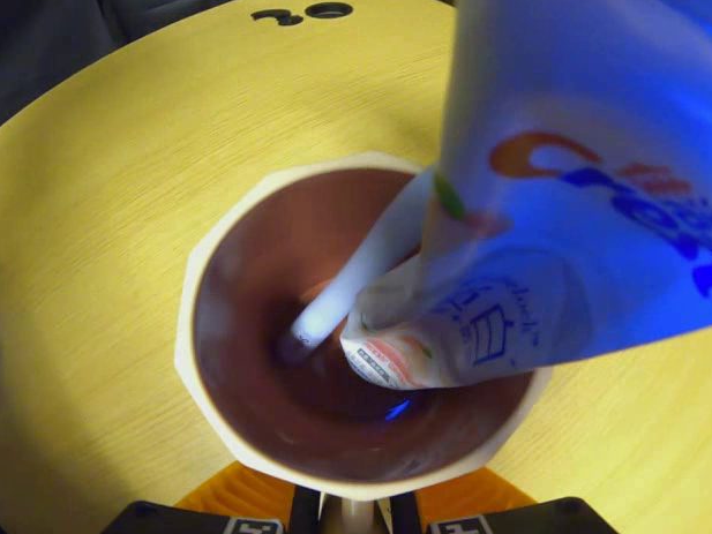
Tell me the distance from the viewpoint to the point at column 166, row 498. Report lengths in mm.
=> 148 mm
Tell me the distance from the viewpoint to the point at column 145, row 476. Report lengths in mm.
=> 153 mm
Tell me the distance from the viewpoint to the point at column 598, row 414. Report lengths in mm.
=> 164 mm
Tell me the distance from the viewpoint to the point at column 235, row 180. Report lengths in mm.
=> 233 mm
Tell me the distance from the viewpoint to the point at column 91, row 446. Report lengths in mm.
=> 158 mm
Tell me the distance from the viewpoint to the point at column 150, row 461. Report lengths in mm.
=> 158 mm
